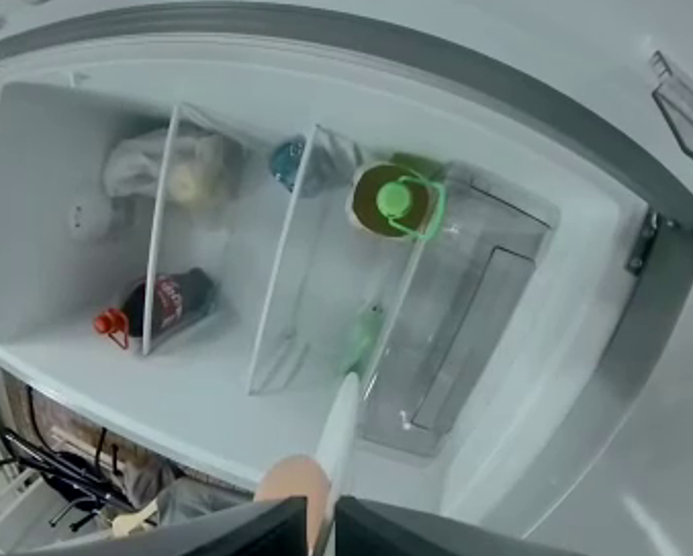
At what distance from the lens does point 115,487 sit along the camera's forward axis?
527 millimetres

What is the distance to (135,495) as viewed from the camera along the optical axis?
0.49m

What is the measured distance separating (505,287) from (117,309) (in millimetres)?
567

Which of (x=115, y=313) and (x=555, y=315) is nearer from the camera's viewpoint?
(x=555, y=315)

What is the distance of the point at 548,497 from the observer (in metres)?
0.22

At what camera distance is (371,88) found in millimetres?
252

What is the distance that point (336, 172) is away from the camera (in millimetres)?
571

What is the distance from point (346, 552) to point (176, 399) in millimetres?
404

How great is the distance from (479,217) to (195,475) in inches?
26.40

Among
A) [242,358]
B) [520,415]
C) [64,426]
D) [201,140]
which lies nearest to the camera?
[520,415]

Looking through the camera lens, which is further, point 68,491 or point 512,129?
point 68,491

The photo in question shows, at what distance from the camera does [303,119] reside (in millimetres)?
387

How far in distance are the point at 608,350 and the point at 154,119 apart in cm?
74.2

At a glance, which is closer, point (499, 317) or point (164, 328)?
point (499, 317)

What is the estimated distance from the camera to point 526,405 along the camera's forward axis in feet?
0.90

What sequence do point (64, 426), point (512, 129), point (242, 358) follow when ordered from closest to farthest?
point (512, 129), point (242, 358), point (64, 426)

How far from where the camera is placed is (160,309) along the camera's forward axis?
1.621 feet

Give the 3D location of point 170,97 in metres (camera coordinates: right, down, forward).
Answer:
(-0.227, -0.256, 0.370)

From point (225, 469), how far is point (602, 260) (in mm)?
466

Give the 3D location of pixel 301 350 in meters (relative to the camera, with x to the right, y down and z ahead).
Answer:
(-0.100, 0.159, 0.669)

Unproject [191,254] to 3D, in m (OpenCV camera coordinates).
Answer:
(-0.373, -0.069, 0.709)

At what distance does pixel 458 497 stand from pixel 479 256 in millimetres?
290

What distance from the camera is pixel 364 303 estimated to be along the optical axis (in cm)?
68.7
